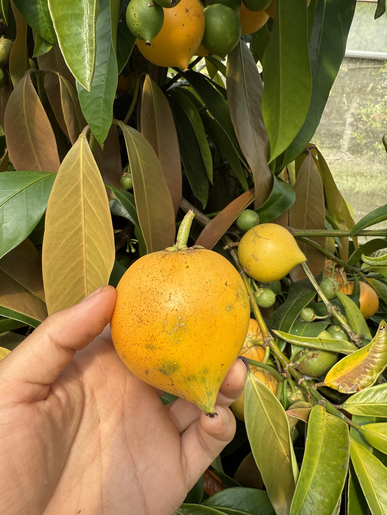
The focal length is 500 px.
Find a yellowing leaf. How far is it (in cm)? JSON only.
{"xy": [76, 231], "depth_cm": 30.6}
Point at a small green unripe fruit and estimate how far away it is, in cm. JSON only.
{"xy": [221, 30], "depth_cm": 32.4}
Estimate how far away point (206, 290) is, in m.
0.256
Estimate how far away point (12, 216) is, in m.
0.316
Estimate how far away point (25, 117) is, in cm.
36.4
